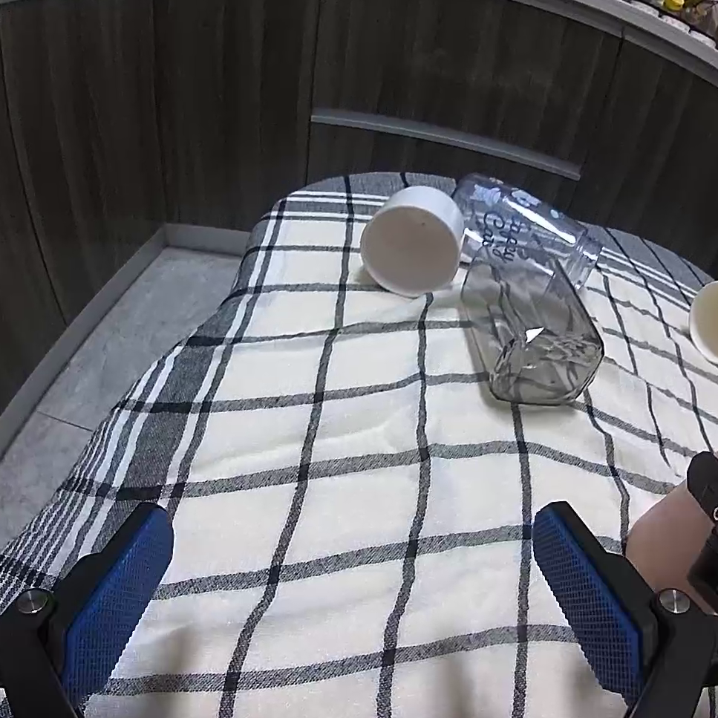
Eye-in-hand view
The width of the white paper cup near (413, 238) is 2.6 in.
